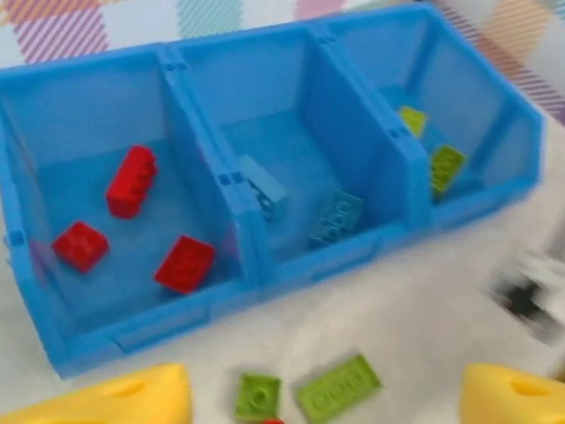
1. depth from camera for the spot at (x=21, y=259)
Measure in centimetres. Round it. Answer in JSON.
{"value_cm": 33}
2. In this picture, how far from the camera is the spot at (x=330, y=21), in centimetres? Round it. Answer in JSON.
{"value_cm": 52}
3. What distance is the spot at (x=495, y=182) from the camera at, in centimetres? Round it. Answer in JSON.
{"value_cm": 53}
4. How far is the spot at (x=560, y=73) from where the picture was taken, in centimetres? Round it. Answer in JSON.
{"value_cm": 69}
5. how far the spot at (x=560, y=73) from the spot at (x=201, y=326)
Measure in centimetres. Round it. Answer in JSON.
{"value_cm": 61}
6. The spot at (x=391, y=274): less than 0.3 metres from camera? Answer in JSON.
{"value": false}
